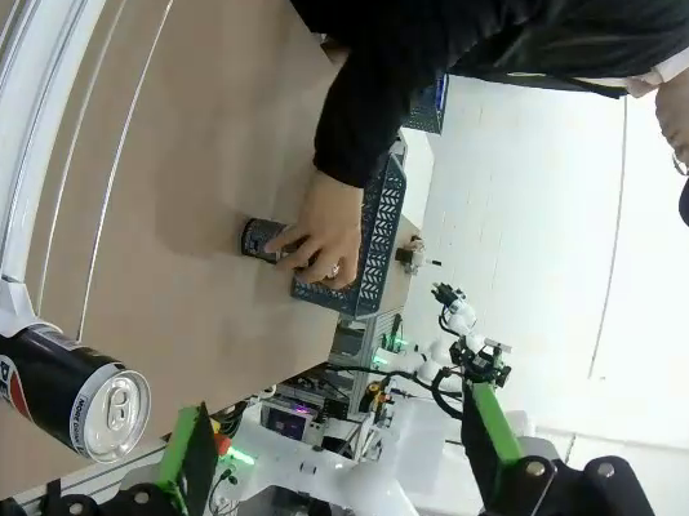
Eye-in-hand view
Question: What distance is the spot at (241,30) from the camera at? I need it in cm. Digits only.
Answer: 50

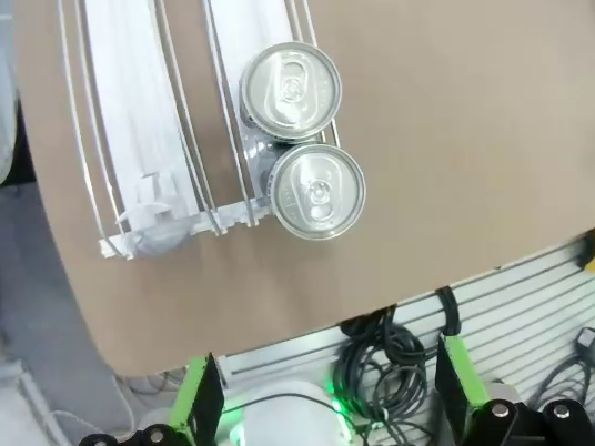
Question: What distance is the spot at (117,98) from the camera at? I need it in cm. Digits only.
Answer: 32

